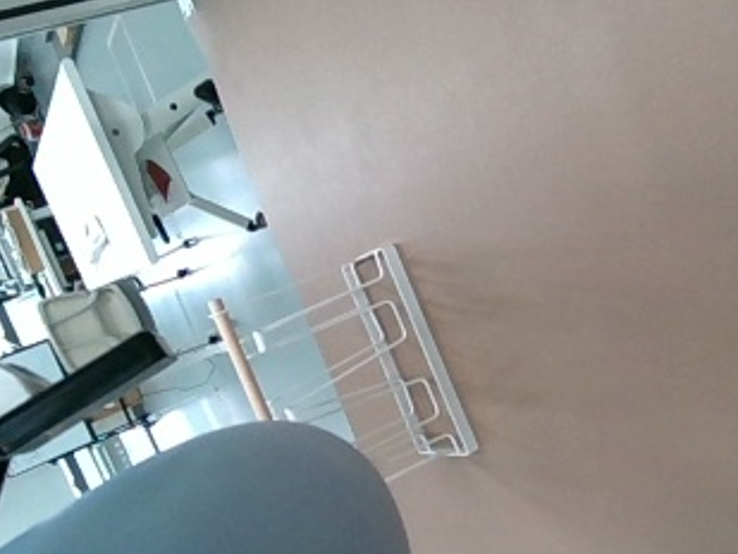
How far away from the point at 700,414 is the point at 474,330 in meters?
0.288

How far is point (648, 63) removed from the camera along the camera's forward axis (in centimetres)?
52.3

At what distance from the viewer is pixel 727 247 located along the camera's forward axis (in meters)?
0.515

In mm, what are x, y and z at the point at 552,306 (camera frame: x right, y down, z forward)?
(144, 23, 711)

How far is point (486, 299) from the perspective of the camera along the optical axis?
0.805m

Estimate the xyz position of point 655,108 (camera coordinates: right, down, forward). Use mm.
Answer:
(167, -98, 531)

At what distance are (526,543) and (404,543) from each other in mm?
785

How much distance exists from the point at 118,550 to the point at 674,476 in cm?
59.0

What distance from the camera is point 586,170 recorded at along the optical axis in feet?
2.008

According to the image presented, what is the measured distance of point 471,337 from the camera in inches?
33.77

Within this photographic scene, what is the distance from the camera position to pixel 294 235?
1.217 metres

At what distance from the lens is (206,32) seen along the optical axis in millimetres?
1226

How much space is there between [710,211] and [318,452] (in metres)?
0.408

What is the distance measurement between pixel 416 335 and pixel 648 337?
380 millimetres

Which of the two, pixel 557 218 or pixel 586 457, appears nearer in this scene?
pixel 557 218

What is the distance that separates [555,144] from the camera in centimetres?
63.2

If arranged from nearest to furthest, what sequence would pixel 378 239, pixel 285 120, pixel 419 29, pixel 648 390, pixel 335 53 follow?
pixel 648 390, pixel 419 29, pixel 335 53, pixel 378 239, pixel 285 120

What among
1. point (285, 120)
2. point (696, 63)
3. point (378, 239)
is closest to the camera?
point (696, 63)

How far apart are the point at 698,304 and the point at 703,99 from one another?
0.429 feet

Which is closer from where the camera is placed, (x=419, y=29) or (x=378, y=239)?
(x=419, y=29)

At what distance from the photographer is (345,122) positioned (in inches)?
36.94

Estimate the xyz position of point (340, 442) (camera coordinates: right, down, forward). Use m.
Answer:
(-0.006, 0.033, 0.186)
